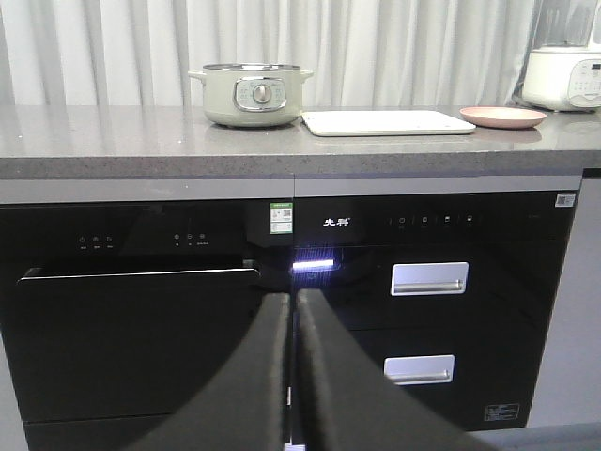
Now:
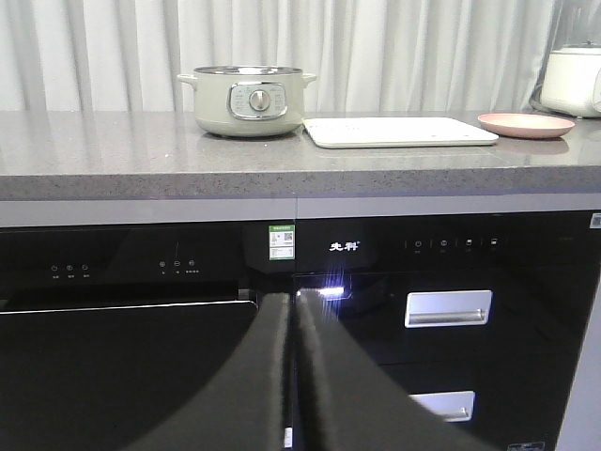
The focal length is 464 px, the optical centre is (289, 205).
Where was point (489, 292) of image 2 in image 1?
[466, 264]
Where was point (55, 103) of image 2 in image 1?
[74, 99]
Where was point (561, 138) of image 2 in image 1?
[534, 128]
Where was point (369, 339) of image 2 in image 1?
[359, 306]
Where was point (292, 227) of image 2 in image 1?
[290, 205]
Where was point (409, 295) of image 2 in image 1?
[394, 266]
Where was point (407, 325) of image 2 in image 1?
[392, 293]
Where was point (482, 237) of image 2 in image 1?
[459, 214]
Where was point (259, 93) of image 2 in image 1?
[262, 87]
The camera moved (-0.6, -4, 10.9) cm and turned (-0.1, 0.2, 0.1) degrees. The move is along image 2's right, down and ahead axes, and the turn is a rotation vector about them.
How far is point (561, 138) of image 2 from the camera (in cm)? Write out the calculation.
In image 1: (534, 128)
Lens distortion: small
Without the rotation = (534, 128) rotated by (0.1, -0.2, -0.1) degrees = (532, 127)
Disparity in x = 532 - 561 = -29 px
Pixels from centre = 532 - 289 = 243 px
Depth = (focal length · move right - pixels from centre · move ahead) / disparity = (464 · (-0.6) - 243 · 10.9) / (-29) = (-278.4 - 2648.7) / (-29) = -2927.1 / (-29) = 100.9 cm
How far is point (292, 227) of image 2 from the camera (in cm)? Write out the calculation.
In image 1: (290, 205)
Lens distortion: small
Without the rotation = (290, 205) rotated by (0.1, -0.2, -0.1) degrees = (288, 204)
Disparity in y = 204 - 227 = -23 px
Pixels from centre = 204 - 205 = -1 px
Depth = (focal length · move down - pixels from centre · move ahead) / disparity = (464 · (-4) - (-1) · 10.9) / (-23) = (-1856 - (-10.9)) / (-23) = -1845.1 / (-23) = 80.2 cm
